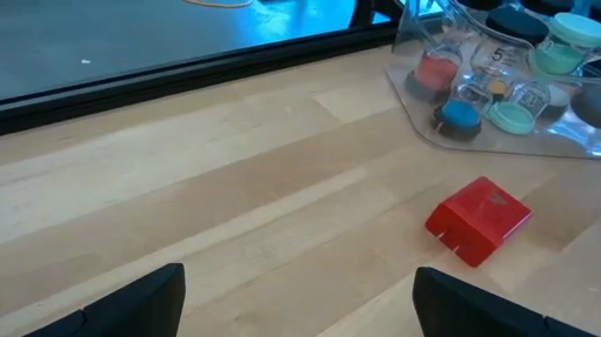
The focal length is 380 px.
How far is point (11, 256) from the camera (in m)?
0.22
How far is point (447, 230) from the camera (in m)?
0.27
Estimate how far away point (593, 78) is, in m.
0.34
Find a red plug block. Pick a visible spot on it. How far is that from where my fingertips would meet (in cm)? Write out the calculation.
Where the fingertips would meet: at (297, 281), depth ≈ 11.0 cm
Red plug block: at (476, 217), depth ≈ 25.8 cm
Ahead = object depth - fingertip depth = 25.8 - 11.0 = 14.8 cm
Right of the fingertips ≈ 13.6 cm
Down from the fingertips ≈ -1.7 cm
Total distance = √(ahead² + right² + down²) = √(14.8² + 13.6² + (-1.7)²) = 20.2 cm
